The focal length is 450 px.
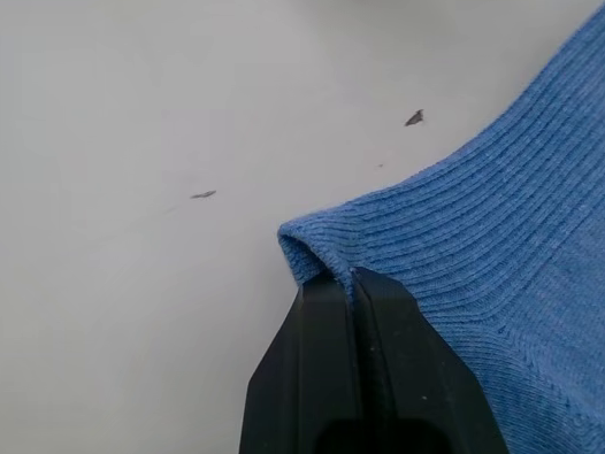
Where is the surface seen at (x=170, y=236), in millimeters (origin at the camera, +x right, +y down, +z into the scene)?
(-32, 2, 110)

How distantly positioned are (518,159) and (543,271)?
0.092ft

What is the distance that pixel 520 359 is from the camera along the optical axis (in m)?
0.091

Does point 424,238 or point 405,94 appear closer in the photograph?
point 424,238

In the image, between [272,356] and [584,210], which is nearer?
[272,356]

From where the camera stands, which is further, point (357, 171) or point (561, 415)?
point (357, 171)

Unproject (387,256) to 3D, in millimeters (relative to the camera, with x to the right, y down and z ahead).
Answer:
(18, 6, 96)

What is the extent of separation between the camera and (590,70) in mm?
120

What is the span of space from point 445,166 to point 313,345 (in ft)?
0.204

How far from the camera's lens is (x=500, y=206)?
4.05 inches

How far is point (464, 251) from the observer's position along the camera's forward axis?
3.86 inches

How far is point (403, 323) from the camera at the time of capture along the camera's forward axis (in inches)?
2.71

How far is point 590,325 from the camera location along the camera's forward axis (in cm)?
9.7

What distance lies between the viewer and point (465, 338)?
0.304ft

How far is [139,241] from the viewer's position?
0.359 feet

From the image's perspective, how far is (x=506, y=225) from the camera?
10.2 centimetres

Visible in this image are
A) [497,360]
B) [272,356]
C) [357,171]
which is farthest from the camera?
[357,171]

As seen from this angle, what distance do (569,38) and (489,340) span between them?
0.293ft

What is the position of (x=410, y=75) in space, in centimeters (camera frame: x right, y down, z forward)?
(3.1, -4.3, 12.9)

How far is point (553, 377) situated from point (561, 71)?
0.081 metres

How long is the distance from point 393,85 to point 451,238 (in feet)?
0.171

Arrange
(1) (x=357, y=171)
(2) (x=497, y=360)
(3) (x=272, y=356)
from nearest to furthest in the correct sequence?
(3) (x=272, y=356) < (2) (x=497, y=360) < (1) (x=357, y=171)

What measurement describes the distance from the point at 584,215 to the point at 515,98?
0.039 metres
